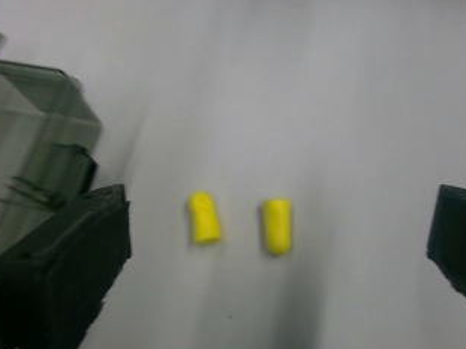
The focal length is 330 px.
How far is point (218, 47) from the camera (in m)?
0.19
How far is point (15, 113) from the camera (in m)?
0.17
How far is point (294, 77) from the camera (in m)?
0.19
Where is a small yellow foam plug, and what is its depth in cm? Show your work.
Location: (207, 232)
Endpoints: (200, 191), (208, 243)
Apparent size = sqrt((208 - 200)^2 + (243 - 191)^2) = 53 px
True size: about 2.4 cm
Distance from the camera = focal length * true size / apparent size = 330 * 2.4 / 53 = 14.9 cm
